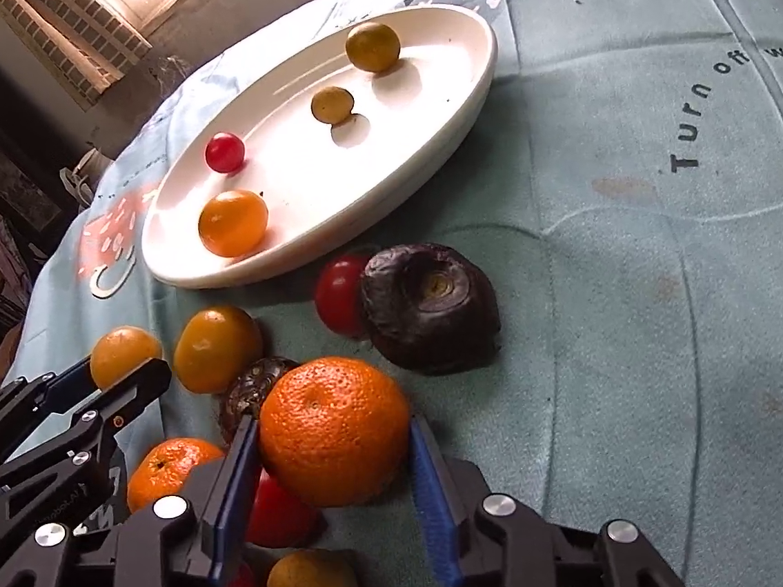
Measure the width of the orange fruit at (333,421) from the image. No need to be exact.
Probably around 40 millimeters.
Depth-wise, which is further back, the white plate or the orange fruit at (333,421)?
The white plate, it's more distant.
